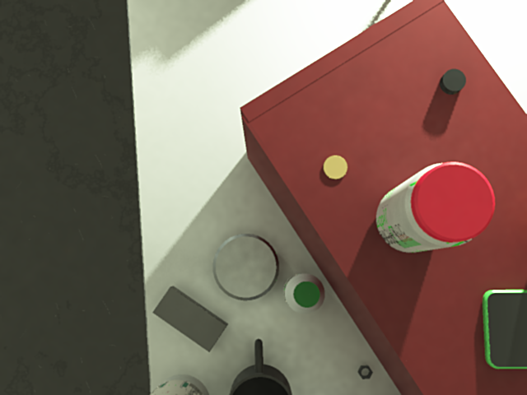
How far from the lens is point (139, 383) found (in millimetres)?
1410

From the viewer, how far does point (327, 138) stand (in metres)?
0.58

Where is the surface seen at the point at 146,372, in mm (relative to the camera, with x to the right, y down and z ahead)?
(-286, 427, 1413)

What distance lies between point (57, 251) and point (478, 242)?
3.776ft

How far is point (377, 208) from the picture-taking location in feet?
1.87

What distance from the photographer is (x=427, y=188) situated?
1.405 feet

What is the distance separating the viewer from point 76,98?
4.939 feet

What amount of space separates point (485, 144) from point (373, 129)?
11.2 cm

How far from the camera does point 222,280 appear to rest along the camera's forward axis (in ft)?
2.40

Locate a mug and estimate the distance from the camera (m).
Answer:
[260, 383], 0.746 m

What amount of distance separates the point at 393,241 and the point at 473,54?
0.22 metres

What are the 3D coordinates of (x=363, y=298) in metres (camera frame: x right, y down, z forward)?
(0.096, 0.097, 0.558)

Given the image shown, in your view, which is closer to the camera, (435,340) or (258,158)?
(435,340)

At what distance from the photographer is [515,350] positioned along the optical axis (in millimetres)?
543

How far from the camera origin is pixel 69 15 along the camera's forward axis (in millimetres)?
1536

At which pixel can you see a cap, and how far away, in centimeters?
(452,81), 57.4 centimeters

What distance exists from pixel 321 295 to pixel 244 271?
10.7cm

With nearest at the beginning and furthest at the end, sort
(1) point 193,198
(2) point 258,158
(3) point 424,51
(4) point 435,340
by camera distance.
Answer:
(4) point 435,340 → (3) point 424,51 → (2) point 258,158 → (1) point 193,198

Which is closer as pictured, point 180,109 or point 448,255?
point 448,255
